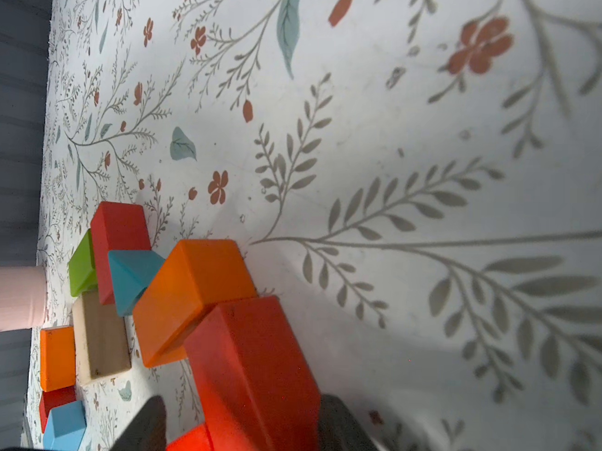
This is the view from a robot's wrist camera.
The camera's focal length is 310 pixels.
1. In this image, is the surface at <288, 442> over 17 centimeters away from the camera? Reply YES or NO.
NO
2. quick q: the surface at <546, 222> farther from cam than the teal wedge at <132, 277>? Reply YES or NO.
NO
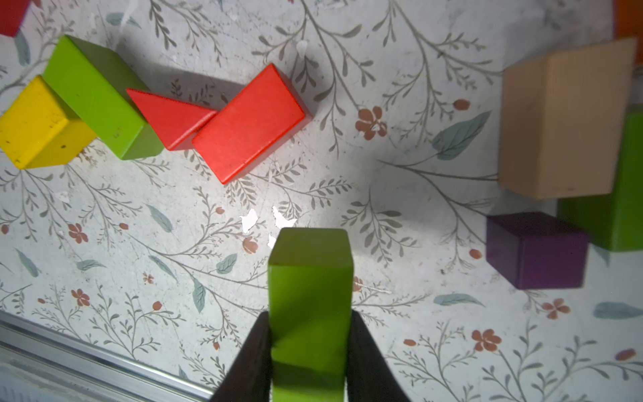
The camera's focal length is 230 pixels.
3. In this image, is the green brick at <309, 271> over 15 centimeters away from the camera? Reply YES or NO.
NO
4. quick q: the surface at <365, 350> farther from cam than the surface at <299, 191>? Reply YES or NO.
NO
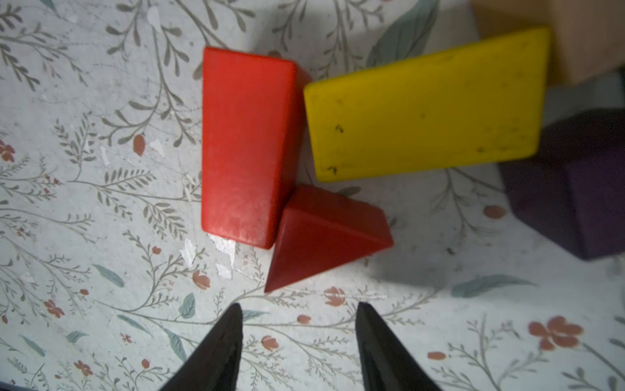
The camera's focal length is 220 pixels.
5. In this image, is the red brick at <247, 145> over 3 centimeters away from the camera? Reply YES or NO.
YES
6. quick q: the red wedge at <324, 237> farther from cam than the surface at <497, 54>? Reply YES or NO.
YES
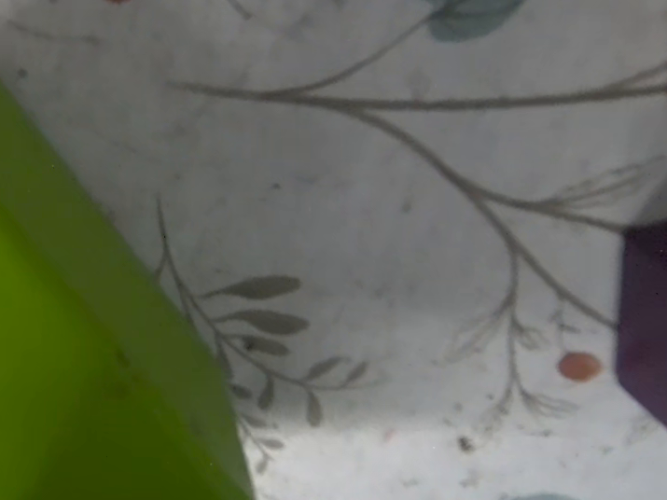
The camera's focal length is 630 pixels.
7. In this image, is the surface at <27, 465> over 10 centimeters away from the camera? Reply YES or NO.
NO
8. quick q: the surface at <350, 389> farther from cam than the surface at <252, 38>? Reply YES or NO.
YES
